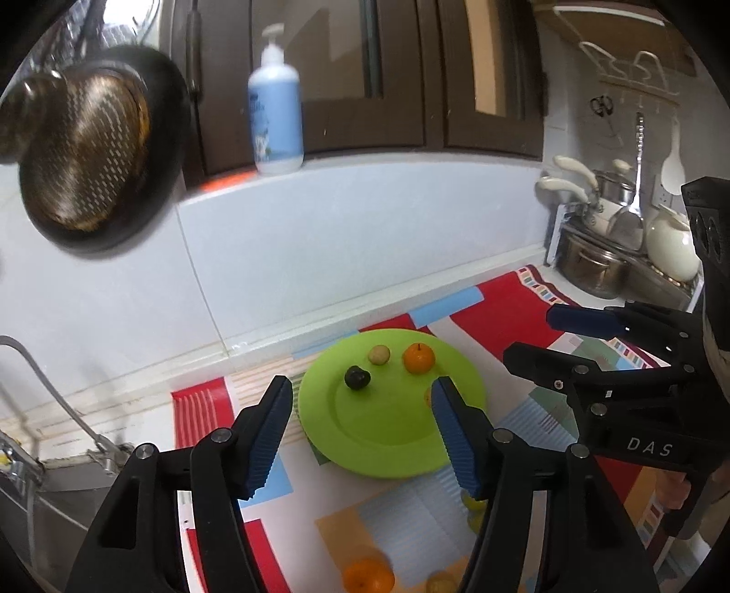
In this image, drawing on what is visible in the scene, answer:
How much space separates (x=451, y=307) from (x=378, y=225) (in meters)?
0.193

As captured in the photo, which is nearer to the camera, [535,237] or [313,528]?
[313,528]

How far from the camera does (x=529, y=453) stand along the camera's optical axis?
6.2cm

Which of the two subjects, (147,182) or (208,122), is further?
(208,122)

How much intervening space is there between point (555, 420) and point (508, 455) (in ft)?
0.990

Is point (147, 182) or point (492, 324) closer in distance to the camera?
point (147, 182)

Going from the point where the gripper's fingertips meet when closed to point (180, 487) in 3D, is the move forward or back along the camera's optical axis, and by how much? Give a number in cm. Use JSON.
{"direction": "back", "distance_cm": 7.1}

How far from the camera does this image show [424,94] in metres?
0.344

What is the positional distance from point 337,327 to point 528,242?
0.477m

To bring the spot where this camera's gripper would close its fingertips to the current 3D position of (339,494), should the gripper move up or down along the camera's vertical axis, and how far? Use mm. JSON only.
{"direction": "down", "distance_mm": 146}

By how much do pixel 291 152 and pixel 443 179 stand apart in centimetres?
21.9

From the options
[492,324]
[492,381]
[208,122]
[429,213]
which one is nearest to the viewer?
[208,122]

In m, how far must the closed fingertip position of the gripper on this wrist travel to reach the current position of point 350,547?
0.187

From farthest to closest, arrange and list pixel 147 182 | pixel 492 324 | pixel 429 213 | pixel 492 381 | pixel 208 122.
pixel 492 324 → pixel 429 213 → pixel 492 381 → pixel 208 122 → pixel 147 182

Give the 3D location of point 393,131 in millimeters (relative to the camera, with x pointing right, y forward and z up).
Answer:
(48, 361, 271)

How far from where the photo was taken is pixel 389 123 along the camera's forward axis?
13.88 inches

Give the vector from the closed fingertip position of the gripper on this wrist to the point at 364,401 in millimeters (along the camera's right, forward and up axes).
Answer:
(3, 192, -75)

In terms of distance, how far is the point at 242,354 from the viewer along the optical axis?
0.346 meters

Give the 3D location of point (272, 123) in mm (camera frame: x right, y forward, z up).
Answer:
(-96, 240, 198)

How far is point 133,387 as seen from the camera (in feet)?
0.941

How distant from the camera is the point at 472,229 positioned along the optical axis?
0.445m

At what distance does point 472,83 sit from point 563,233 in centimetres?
39.0

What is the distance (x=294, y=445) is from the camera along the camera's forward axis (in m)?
0.279

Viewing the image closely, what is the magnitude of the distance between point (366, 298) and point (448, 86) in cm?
39.2

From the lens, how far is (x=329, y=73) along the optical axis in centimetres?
29.0

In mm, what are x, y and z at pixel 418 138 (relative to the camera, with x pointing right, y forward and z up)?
(90, 383, 275)

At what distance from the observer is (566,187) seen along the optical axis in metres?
0.424
